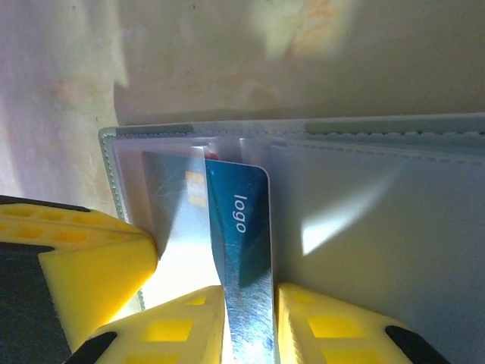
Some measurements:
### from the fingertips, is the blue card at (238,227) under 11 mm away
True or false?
False.

